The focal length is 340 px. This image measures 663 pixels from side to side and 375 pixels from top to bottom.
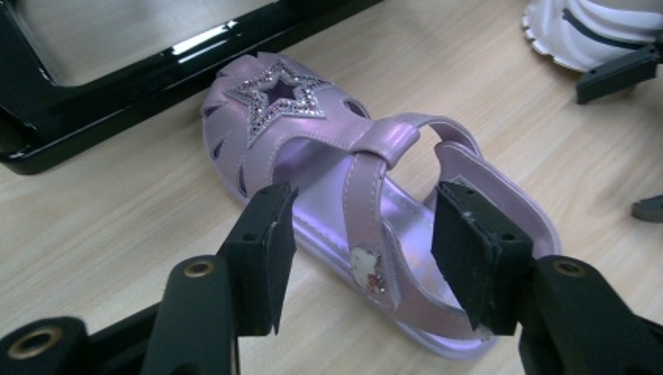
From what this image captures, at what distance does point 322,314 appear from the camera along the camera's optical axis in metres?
0.152

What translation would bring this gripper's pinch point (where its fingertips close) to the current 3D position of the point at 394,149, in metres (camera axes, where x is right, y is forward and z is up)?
(0.010, -0.010, 0.019)

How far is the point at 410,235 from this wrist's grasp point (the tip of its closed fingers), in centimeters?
6.0

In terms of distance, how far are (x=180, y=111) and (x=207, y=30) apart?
0.054m

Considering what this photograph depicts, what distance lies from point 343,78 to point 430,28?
8.2cm

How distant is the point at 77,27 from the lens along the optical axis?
21.2cm

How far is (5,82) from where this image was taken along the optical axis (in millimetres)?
174

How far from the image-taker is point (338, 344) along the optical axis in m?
0.147

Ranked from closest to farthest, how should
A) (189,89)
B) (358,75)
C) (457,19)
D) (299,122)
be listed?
(299,122) < (189,89) < (358,75) < (457,19)

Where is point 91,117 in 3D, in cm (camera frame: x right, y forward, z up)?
(-12.2, 17.1, 3.6)

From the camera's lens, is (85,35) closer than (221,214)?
No

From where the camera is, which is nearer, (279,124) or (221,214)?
(279,124)

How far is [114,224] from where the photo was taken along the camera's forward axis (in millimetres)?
162

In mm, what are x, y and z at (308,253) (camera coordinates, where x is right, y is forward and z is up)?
(-11, 164, -32)

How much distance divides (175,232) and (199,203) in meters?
0.017

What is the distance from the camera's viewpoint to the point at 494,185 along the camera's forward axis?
0.126m

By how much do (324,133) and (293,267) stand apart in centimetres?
6.9

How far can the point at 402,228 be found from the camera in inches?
6.49

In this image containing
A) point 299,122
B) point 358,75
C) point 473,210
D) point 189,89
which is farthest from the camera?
point 358,75

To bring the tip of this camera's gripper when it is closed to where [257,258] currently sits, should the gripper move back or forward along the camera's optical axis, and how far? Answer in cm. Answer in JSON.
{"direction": "back", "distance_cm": 4.2}

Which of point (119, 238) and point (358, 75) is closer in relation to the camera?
point (119, 238)

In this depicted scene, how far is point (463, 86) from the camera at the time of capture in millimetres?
219

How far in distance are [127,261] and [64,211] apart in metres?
0.042

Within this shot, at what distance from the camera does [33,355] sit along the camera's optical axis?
0.164 feet

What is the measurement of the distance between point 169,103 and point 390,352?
0.172 m

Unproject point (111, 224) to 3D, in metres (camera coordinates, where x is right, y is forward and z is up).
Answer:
(-0.106, 0.162, -0.017)

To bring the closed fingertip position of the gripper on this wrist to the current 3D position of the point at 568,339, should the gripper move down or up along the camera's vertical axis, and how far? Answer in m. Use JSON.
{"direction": "down", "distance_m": 0.017}
